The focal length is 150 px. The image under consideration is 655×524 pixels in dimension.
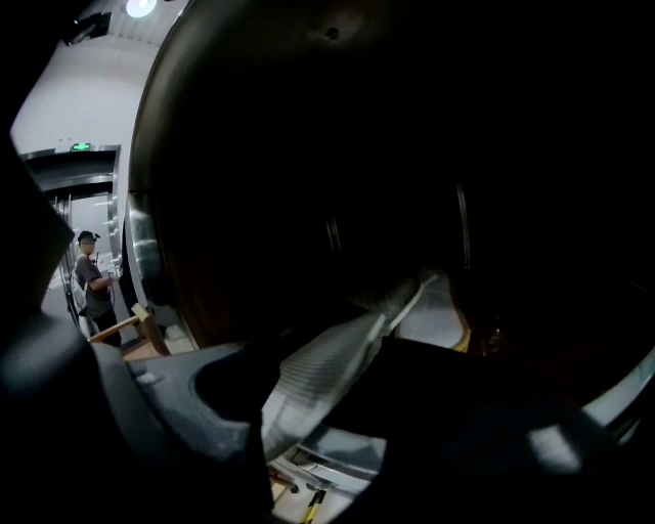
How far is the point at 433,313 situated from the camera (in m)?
0.158

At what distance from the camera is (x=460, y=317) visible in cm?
13.3

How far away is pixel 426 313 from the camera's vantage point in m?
0.164
